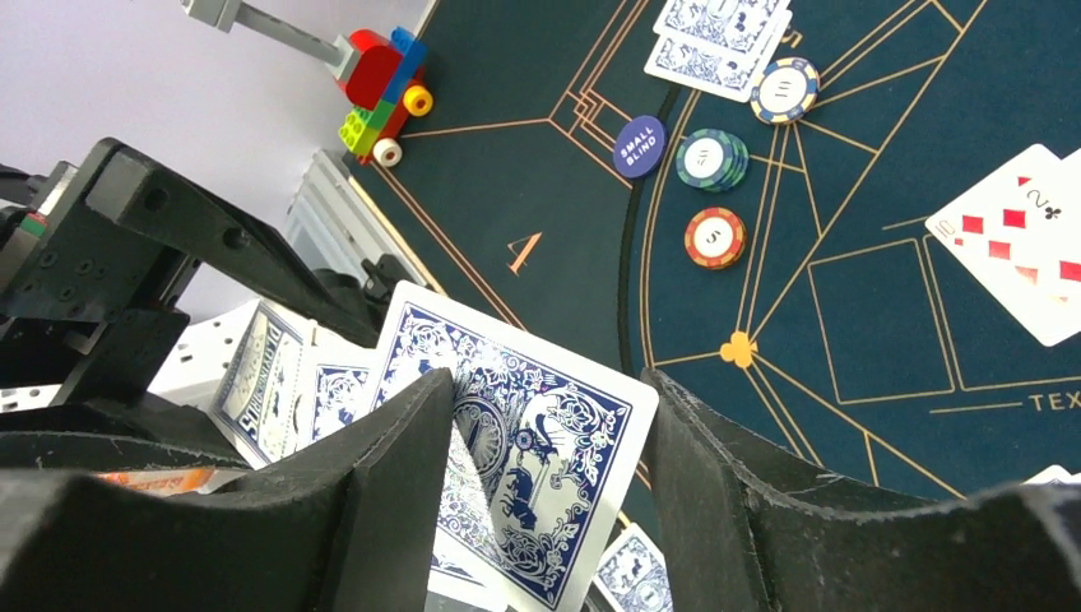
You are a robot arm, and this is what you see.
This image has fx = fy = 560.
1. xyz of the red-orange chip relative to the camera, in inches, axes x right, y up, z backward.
(4.3, 2.0, -14.7)
